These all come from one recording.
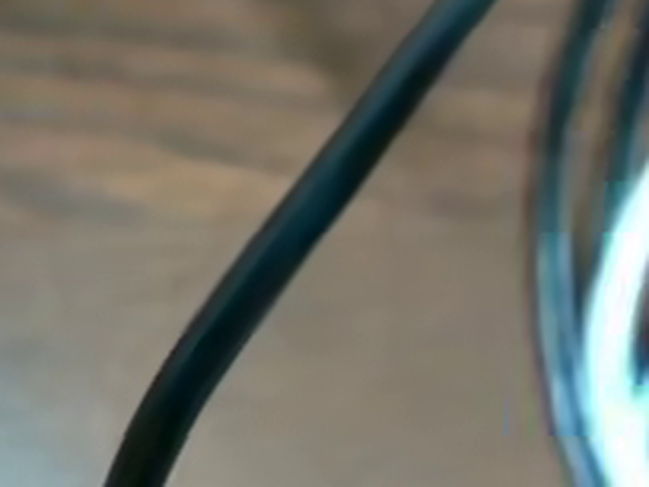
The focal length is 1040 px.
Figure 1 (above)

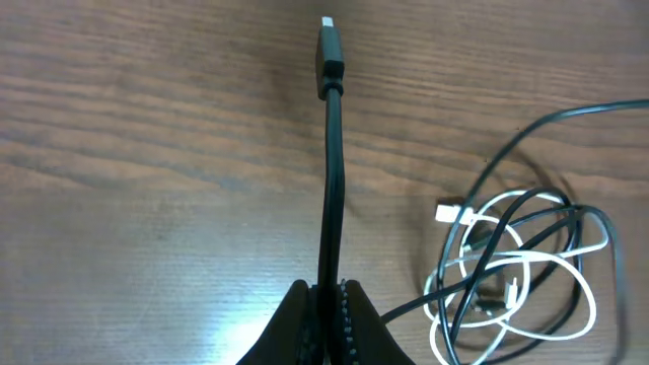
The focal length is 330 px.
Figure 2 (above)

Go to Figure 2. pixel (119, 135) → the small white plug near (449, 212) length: 0.25 m
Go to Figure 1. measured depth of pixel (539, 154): 0.32 m
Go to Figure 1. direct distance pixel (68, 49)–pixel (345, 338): 0.11 m
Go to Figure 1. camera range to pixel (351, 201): 0.29 m
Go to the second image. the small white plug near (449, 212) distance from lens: 0.27 m
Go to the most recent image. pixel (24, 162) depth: 0.21 m
